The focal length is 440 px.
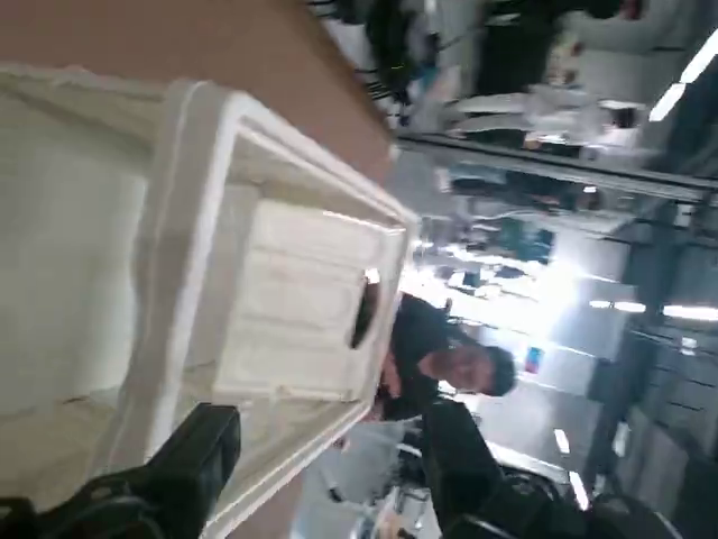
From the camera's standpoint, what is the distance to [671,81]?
5.54 meters

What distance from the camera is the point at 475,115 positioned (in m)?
4.43

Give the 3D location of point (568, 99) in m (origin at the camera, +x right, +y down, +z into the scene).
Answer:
(1.925, -1.636, 4.031)

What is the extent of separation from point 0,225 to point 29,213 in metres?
0.02

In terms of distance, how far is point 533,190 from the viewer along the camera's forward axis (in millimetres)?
5117

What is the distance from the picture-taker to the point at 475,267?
257.51 inches

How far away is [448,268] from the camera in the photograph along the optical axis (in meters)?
6.66

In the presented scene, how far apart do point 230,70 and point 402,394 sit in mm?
1385

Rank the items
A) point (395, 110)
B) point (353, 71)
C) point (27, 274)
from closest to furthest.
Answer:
point (27, 274) → point (353, 71) → point (395, 110)

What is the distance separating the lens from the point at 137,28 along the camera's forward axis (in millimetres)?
387

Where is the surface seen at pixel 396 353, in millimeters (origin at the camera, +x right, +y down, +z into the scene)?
(131, 303, 1668)

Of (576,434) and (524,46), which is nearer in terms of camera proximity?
(524,46)

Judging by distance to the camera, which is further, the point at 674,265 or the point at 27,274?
the point at 674,265

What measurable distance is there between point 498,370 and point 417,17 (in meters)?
1.16

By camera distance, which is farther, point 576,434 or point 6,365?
point 576,434

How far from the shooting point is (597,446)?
19.787ft

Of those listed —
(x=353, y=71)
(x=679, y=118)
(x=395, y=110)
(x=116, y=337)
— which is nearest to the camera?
(x=116, y=337)

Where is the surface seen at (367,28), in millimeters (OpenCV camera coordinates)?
(9, -459, 806)

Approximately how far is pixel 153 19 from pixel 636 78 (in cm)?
689.6

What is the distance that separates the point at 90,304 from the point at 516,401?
680.0 cm

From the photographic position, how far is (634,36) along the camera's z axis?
555.7 centimetres

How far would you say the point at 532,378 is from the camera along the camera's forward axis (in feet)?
20.77

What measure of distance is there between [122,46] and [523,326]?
259.49 inches
